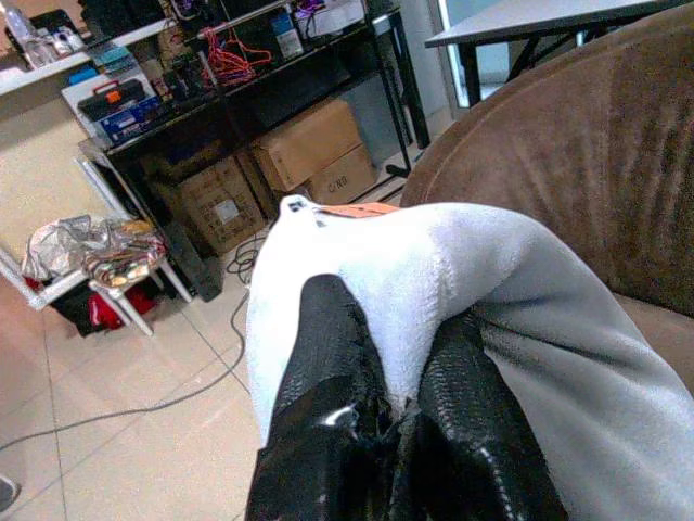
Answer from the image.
**In three-dimensional space, how far apart are the spot at pixel (512, 337) and the spot at pixel (637, 428)?**
1.3 inches.

**How far is the spot at pixel (498, 326) from where the picture was taken?**
4.2 inches.

**Along the viewing direction, how far away is the spot at pixel (637, 428)?**
4.0 inches.

**Is the spot at pixel (512, 337) nearer the camera than the spot at pixel (650, 60) is?**
Yes.

**depth of the spot at pixel (88, 226)**
67.7 inches.

